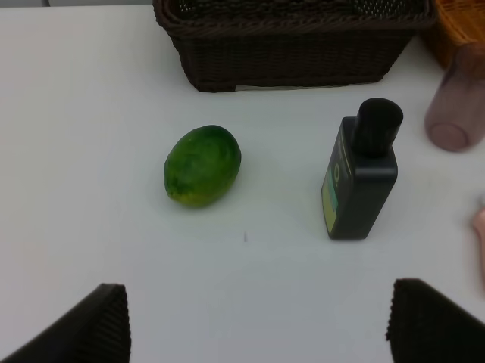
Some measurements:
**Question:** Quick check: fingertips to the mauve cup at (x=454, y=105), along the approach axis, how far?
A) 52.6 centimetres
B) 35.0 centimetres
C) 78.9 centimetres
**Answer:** B

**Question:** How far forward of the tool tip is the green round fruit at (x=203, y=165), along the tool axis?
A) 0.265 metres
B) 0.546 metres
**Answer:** A

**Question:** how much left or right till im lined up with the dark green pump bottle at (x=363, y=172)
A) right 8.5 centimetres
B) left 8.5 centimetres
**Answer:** A

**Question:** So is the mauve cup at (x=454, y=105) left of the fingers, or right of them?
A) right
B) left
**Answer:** A

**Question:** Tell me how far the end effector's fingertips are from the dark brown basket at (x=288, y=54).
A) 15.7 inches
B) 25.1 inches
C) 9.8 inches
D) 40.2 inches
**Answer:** A

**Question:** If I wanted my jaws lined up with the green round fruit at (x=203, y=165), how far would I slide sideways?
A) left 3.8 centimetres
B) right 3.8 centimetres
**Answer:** A

